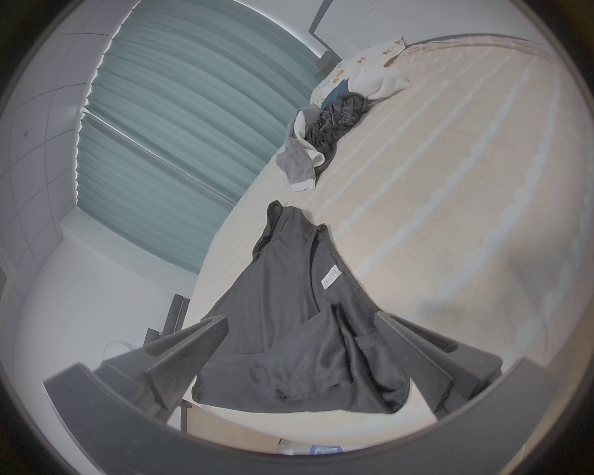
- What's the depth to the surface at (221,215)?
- 1.868 m
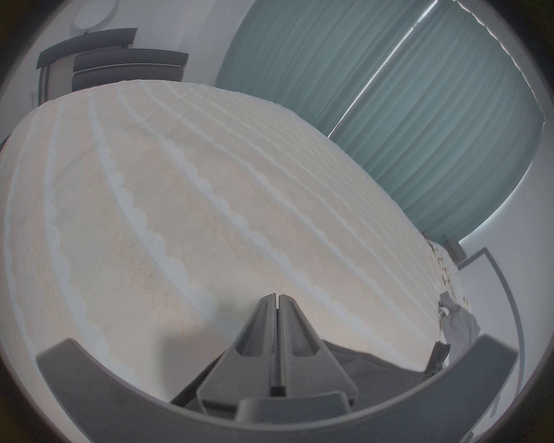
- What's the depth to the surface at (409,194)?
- 1.081 m
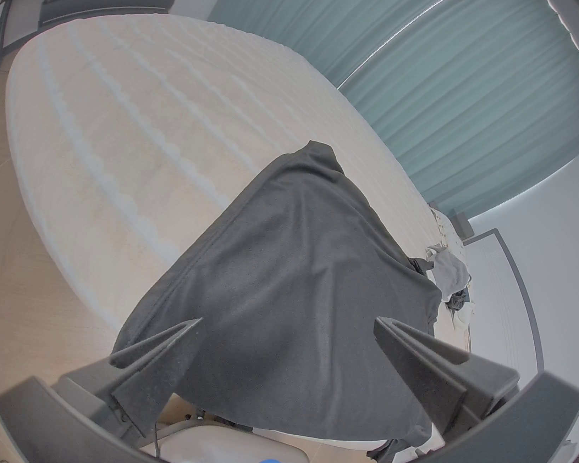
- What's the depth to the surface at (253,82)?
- 0.344 m
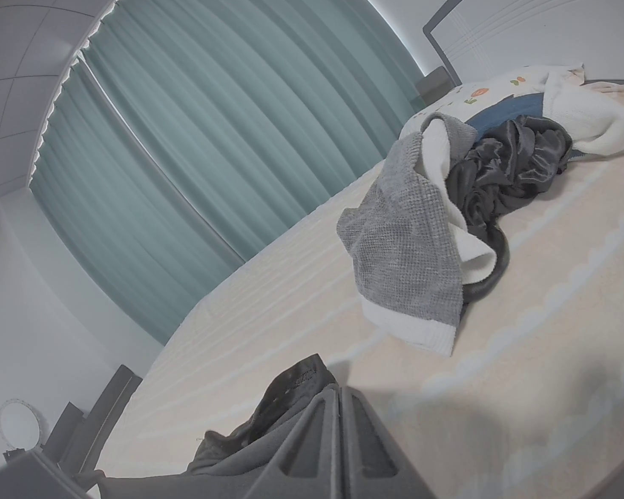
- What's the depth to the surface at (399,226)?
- 0.179 m
